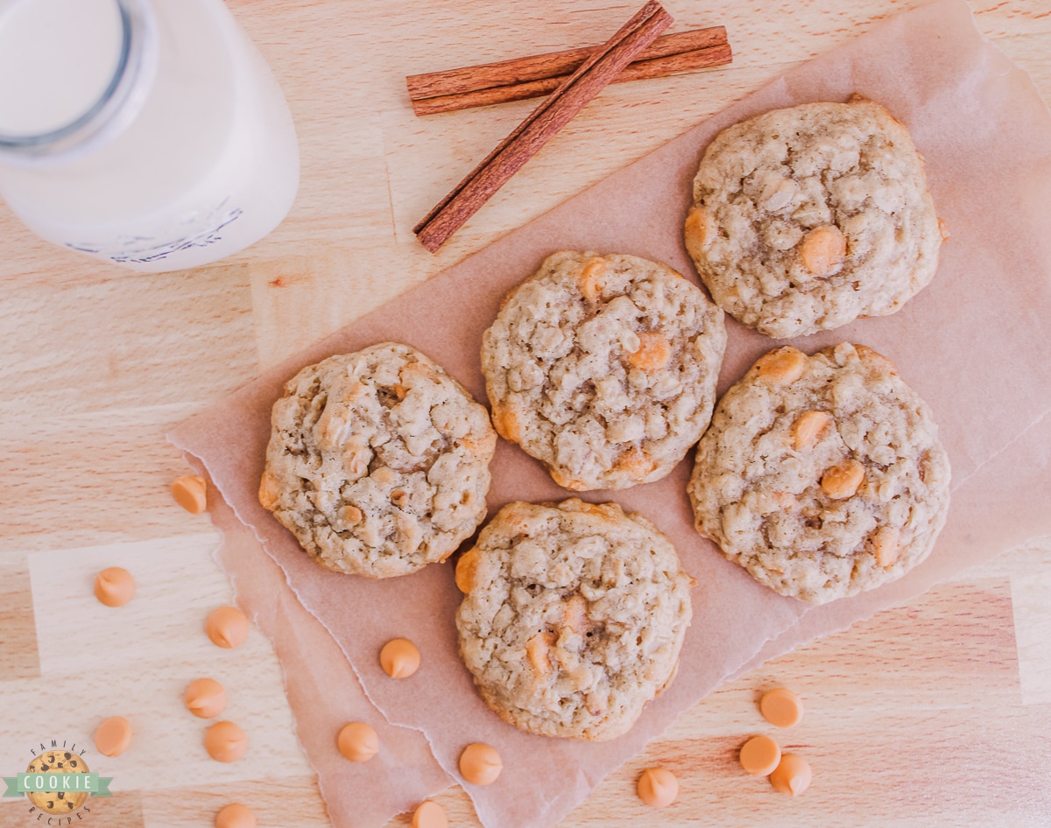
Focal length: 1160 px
depth at the round cookie at (821,473) - 30.3 centimeters
d(the cinnamon stick at (551,83), the round cookie at (821,473)) - 12.7 centimeters
the spot at pixel (166,487) to the spot at pixel (853,228) dist - 19.6 centimeters
depth reading for the cinnamon stick at (551,83) - 31.3 centimeters
sensor-to-spot at pixel (853,228) distance - 29.8 centimeters
the spot at pixel (878,424) distance from lens - 30.3 centimeters
